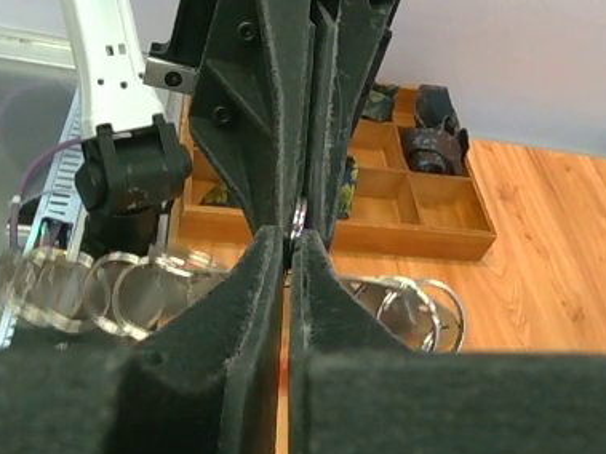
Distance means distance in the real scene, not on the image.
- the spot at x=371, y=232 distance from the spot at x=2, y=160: 398 millimeters
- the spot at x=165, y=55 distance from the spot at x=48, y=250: 439 millimeters
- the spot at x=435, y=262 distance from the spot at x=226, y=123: 547 millimeters
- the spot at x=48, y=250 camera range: 598 millimeters
